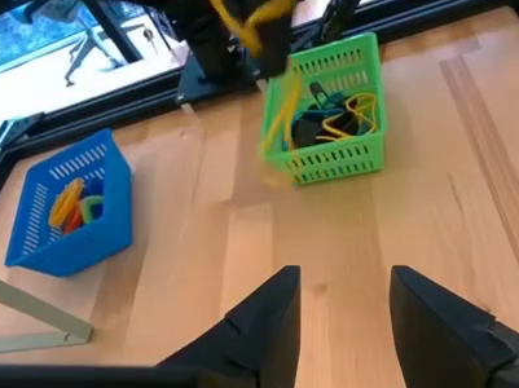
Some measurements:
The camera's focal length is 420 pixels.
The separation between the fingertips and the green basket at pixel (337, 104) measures 34.4 centimetres.
